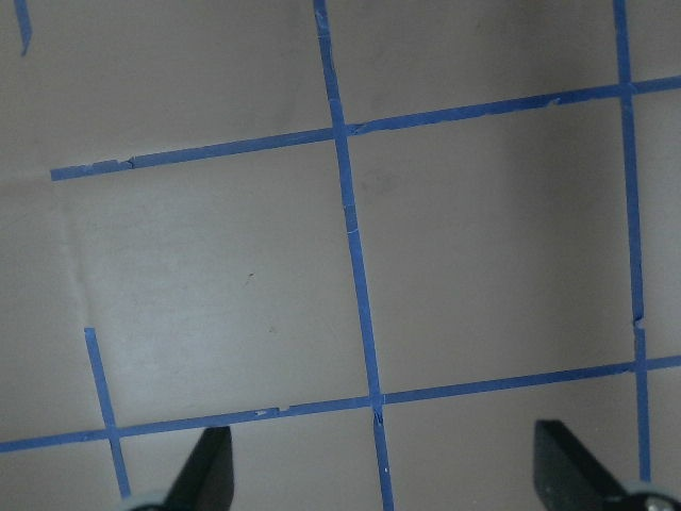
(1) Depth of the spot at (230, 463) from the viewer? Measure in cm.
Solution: Somewhere near 14.6 cm.
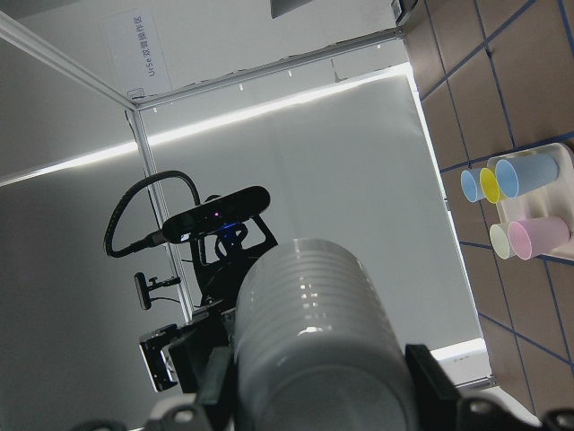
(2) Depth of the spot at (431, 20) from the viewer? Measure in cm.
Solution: Somewhere near 111.3 cm.
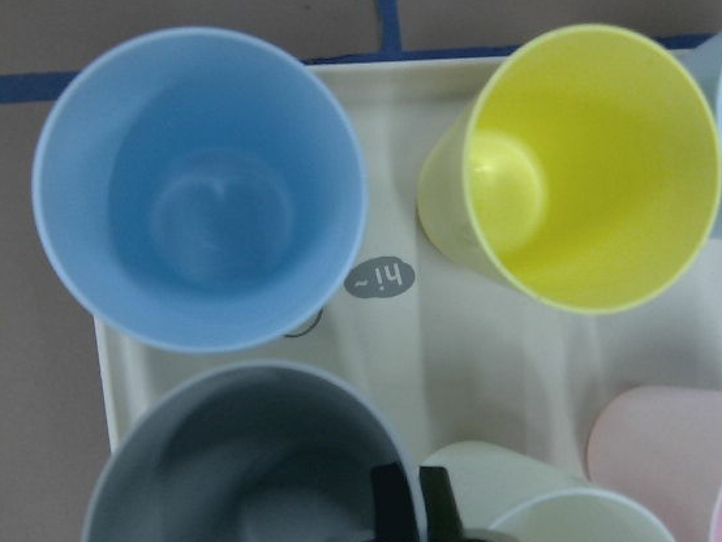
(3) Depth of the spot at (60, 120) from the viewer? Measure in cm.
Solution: Somewhere near 13.7 cm.
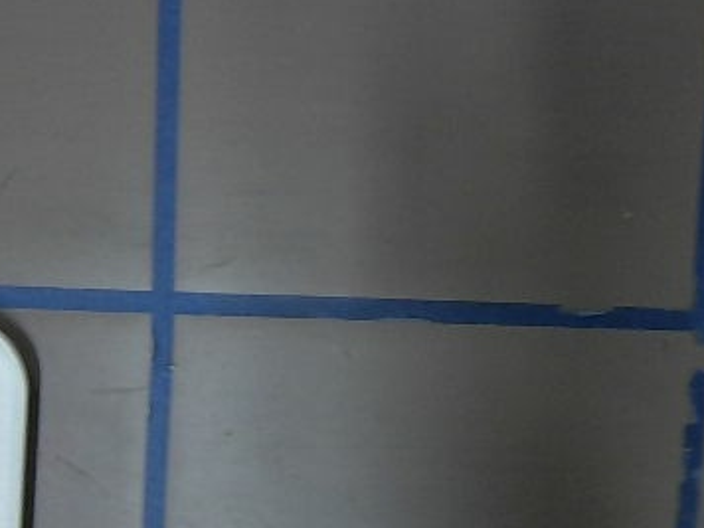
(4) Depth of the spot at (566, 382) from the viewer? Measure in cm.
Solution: Somewhere near 41.2 cm.
